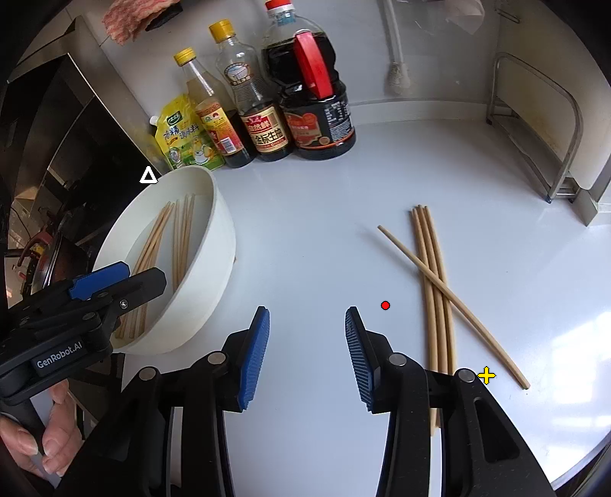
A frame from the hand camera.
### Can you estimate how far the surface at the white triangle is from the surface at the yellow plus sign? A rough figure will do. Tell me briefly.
Looks like 24 inches.

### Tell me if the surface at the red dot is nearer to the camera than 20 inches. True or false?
true

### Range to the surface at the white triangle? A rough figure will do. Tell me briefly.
Looks like 15 inches.

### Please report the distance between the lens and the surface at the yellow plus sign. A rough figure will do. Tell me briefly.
Looks like 6 inches.

